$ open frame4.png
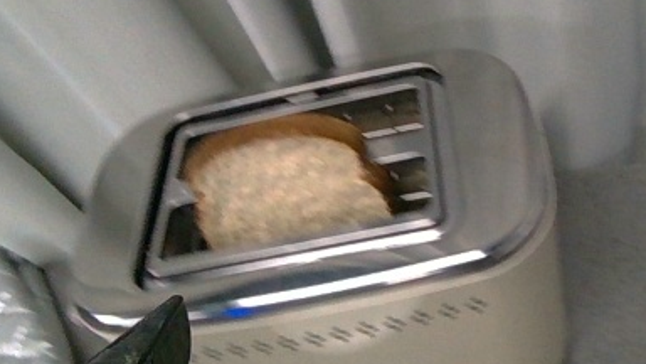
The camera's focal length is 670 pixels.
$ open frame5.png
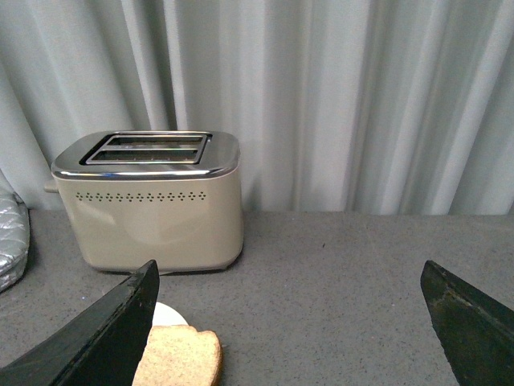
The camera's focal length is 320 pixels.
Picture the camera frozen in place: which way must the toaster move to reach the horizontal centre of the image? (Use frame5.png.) Right.
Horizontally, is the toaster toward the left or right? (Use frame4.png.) Right.
